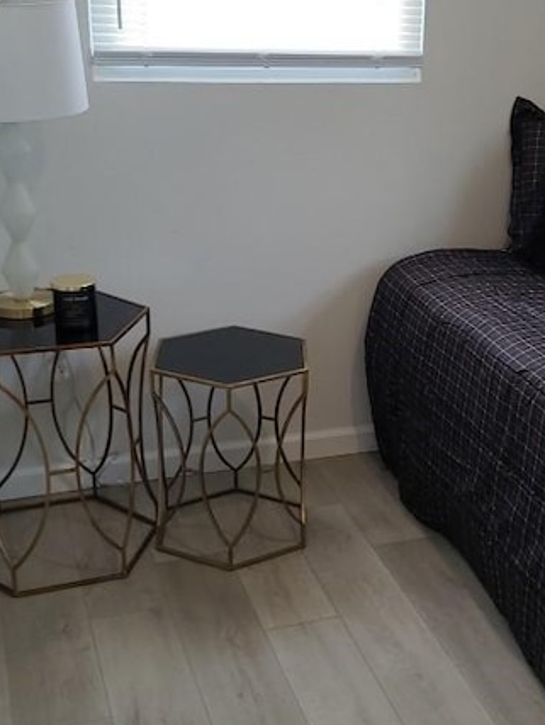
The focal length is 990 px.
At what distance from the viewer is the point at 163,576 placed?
234 centimetres

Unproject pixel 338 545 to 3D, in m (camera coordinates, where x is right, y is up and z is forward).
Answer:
(0.17, -0.45, 2.45)

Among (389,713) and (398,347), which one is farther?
(398,347)

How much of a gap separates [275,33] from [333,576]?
1.36 m

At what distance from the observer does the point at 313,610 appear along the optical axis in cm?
220

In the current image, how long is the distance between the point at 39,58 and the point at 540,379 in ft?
3.93

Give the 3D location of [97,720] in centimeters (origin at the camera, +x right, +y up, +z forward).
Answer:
(-32, -66, 190)

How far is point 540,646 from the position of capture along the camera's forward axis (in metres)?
1.94

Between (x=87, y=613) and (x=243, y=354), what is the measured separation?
0.67 meters

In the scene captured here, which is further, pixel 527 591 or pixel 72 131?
pixel 72 131

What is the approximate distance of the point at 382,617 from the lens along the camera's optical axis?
218 centimetres

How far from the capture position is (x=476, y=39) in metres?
2.62

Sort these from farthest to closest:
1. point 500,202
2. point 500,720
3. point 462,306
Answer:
1. point 500,202
2. point 462,306
3. point 500,720

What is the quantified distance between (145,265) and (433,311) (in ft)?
2.48

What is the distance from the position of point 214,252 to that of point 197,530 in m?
0.72

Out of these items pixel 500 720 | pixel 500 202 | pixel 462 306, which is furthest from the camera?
pixel 500 202

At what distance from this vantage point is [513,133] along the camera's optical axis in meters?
2.71

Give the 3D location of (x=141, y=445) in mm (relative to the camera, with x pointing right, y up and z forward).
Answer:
(-340, -219, 2674)

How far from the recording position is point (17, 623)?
2178 mm

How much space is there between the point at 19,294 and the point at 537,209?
1353mm

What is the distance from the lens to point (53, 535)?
8.18 ft

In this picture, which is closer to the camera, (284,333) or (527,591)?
(527,591)

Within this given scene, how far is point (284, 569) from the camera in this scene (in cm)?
235
